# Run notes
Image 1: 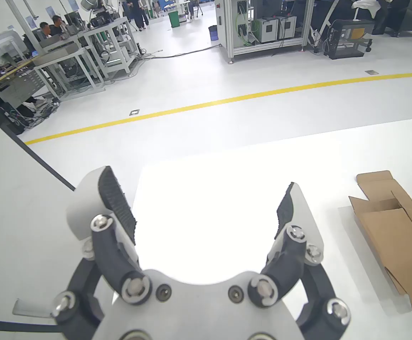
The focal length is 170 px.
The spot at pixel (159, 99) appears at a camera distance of 2.28 m.
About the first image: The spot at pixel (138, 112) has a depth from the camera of 2.15 m.
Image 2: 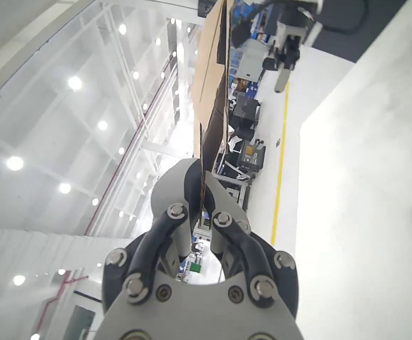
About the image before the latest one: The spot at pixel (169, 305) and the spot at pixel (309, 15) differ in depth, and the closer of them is the spot at pixel (169, 305).
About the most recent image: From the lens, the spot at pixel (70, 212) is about 5.40 m away.
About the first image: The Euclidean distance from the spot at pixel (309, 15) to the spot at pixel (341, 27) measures 0.49 m.
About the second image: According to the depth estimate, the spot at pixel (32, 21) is 3.33 m from the camera.
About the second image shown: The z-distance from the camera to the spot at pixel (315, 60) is 2.18 m.
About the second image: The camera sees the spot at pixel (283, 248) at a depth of 1.70 m.
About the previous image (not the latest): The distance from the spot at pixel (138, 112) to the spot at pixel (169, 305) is 2.39 m.
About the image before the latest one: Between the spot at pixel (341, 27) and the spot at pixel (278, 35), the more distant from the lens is the spot at pixel (278, 35).
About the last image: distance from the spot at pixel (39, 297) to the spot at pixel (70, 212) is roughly 2.89 m
